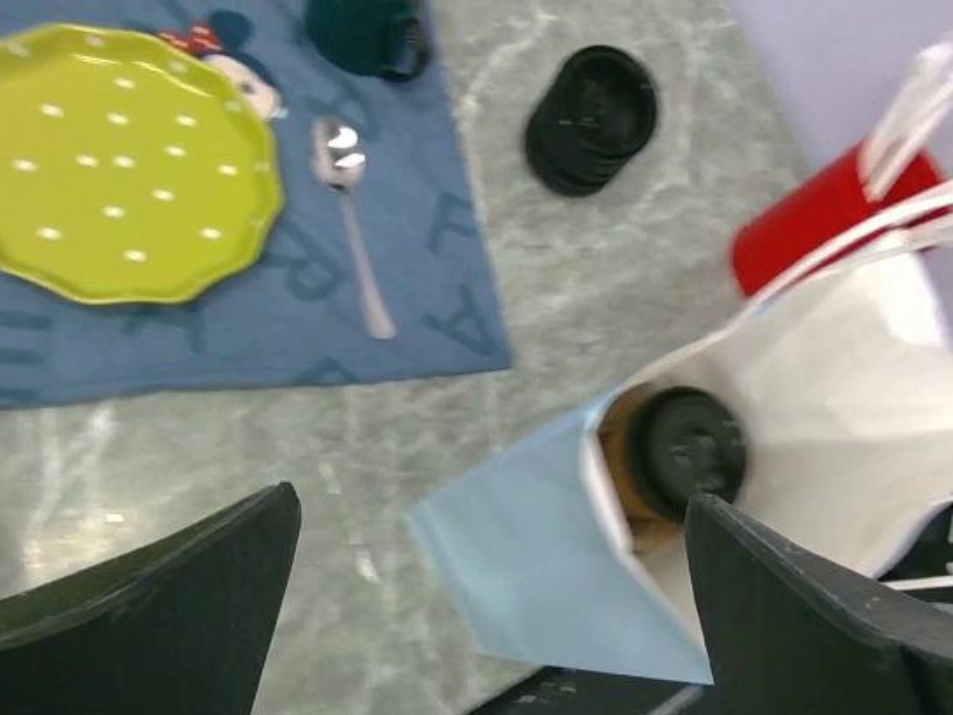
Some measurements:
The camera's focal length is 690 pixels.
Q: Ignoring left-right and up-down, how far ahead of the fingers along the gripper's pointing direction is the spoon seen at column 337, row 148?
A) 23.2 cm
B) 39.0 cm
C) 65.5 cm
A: B)
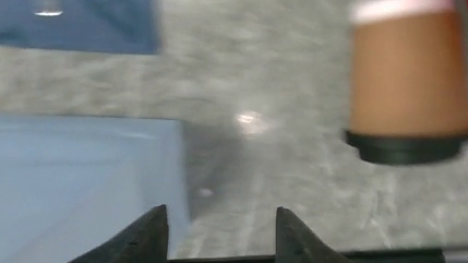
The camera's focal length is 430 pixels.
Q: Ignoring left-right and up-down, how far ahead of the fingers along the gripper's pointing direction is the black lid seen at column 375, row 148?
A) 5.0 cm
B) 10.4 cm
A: B)
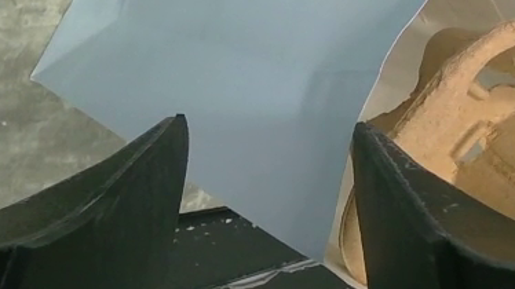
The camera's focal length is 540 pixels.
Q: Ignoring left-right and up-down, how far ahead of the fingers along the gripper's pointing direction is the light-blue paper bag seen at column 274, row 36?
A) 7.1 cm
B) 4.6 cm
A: B)
